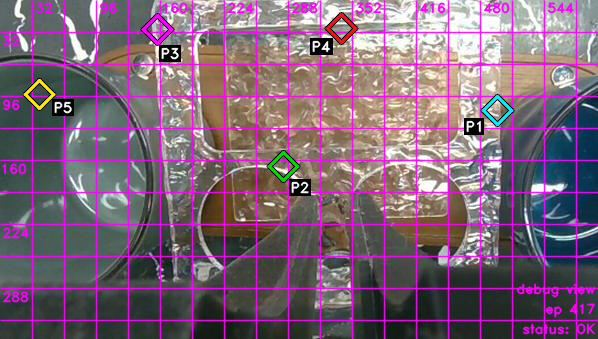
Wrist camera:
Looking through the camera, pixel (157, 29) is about 14 centimeters away.
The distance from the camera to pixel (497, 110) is 13 centimeters.
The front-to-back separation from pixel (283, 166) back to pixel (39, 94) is 6 centimeters.
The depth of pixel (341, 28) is 14 centimeters.
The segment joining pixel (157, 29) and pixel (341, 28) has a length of 5 centimeters.
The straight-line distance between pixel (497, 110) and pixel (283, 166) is 6 centimeters.
